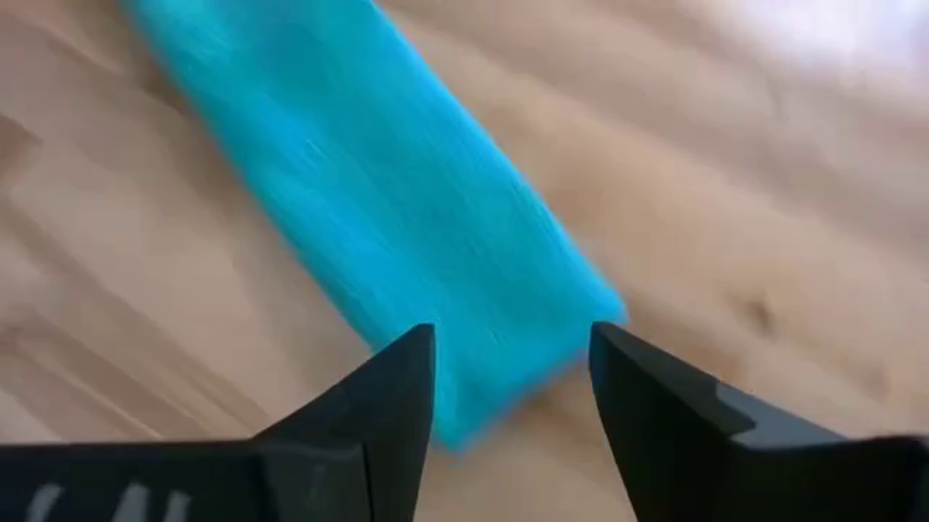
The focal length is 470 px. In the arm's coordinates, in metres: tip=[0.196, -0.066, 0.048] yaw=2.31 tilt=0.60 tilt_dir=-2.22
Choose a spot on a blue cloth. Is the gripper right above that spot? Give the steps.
Blue cloth: pixel (427, 238)
Going straight down, the gripper lands at: (526, 352)
Offset right in the image ≈ -0.037 m
Offset up in the image ≈ 0.043 m
Image right, in the arm's axes = (cos(yaw), sin(yaw)) = (cos(2.31), sin(2.31)) = (-0.674, 0.739)
Image up, in the arm's axes = (-sin(yaw), cos(yaw)) = (-0.739, -0.674)
Move = offset right · image right + offset up · image up = -0.037 · (-0.674, 0.739) + 0.043 · (-0.739, -0.674) = (-0.007, -0.056) m
Goal = tip + move = (0.196, -0.066) + (-0.007, -0.056) = (0.189, -0.122) m
Length of the move = √((-0.007)² + (-0.056)²) = 0.056 m
Lined up (within 0.02 m)? 0.056 ≥ 0.02, so no
